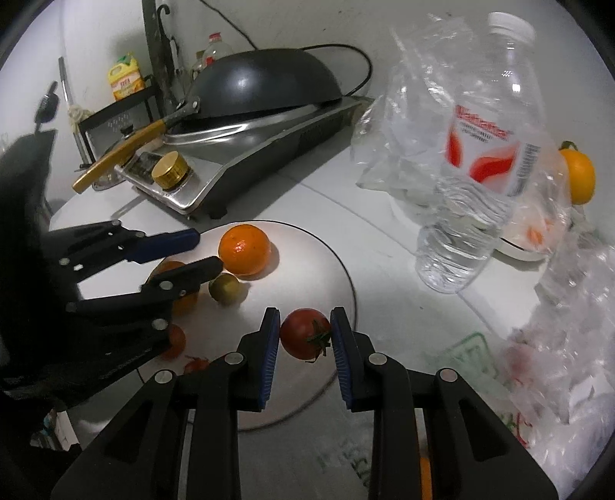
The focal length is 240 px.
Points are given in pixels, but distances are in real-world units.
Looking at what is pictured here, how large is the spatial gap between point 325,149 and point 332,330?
0.358 metres

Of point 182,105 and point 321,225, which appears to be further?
point 182,105

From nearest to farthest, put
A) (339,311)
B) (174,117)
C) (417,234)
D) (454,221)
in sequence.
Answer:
1. (339,311)
2. (454,221)
3. (417,234)
4. (174,117)

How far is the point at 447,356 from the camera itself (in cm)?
13.0

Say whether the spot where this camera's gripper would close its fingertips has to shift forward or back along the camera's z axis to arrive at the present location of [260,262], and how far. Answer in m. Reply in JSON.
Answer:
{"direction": "forward", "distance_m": 0.060}

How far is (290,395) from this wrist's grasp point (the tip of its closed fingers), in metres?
0.052

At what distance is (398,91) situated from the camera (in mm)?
195

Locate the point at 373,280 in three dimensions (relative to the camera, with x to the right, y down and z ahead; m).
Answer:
(0.061, 0.026, 0.203)

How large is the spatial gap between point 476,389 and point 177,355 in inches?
8.73

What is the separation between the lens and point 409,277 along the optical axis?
0.202 meters

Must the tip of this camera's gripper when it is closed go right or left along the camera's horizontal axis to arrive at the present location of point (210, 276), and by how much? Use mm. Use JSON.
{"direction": "left", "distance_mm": 66}

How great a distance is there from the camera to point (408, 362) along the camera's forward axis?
148mm

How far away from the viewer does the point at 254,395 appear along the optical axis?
6.5 cm

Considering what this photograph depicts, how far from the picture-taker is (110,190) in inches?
16.04

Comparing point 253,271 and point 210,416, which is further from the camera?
point 253,271

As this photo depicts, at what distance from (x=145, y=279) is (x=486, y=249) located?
1.081ft

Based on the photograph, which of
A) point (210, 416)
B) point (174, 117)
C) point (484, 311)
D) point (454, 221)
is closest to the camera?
point (210, 416)

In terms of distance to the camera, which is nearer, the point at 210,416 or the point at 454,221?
the point at 210,416

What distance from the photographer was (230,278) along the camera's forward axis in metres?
0.185

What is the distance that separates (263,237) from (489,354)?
0.200 m

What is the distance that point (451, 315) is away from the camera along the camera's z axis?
0.558 feet

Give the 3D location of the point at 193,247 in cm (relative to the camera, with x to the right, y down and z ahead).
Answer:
(-8.7, -0.3, 17.1)

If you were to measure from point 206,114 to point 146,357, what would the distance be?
1.097 ft

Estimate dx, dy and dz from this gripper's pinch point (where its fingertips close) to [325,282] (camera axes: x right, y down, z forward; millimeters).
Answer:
(15, -13, 50)

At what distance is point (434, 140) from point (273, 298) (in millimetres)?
188

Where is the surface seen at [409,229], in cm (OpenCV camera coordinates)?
(11.7, -2.4, 24.4)

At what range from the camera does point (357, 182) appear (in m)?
0.310
